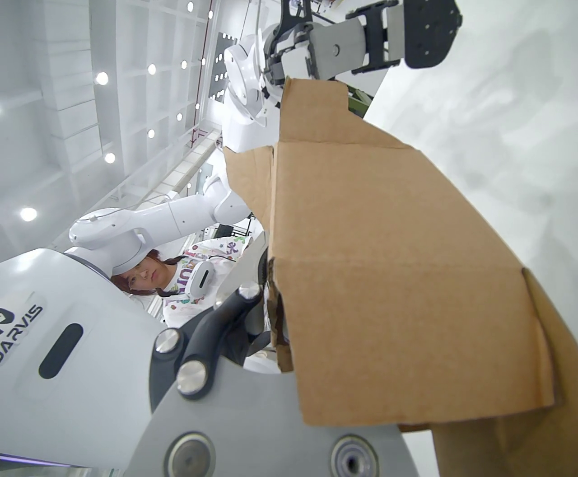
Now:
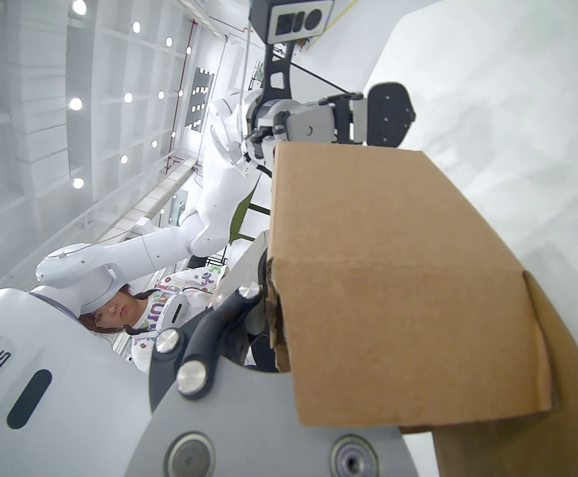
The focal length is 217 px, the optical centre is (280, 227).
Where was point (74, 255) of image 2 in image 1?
[105, 219]
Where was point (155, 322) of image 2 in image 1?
[184, 286]
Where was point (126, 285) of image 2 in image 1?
[155, 251]
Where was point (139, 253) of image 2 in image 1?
[166, 218]
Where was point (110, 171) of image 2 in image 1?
[139, 146]
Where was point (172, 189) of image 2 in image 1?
[198, 163]
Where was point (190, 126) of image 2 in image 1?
[214, 97]
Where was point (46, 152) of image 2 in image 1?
[78, 128]
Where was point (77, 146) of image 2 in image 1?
[107, 121]
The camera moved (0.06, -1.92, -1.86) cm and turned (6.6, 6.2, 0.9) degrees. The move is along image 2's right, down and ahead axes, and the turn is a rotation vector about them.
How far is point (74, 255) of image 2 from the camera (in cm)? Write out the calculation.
Same point in image 1: (105, 219)
Lens distortion: too large to triangulate
Depth ≈ 41.2 cm
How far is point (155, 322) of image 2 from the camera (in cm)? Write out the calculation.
Same point in image 1: (184, 286)
Lens distortion: small
Without the rotation = (184, 286) rotated by (-6.6, -6.2, -0.9) degrees = (151, 320)
Shift in x = 151 - 155 = -4 px, too small to triangulate
Depth ≈ 80.6 cm
